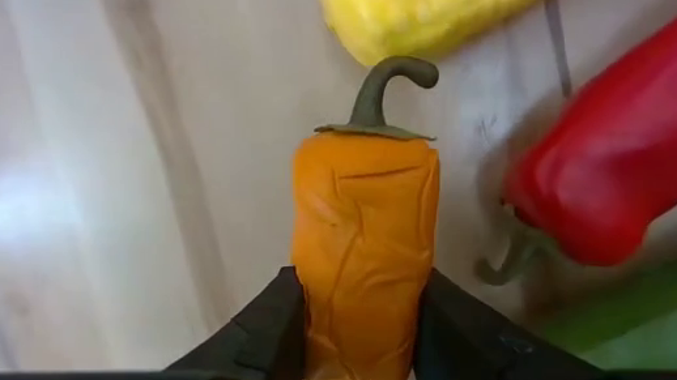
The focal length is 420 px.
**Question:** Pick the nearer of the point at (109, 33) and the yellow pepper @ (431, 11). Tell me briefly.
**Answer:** The yellow pepper @ (431, 11) is closer.

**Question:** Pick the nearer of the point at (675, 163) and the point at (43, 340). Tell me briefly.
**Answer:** The point at (675, 163) is closer.

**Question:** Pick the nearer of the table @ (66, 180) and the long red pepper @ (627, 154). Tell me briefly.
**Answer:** The long red pepper is closer.

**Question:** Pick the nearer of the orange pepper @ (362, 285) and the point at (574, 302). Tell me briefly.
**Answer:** The orange pepper @ (362, 285) is closer.

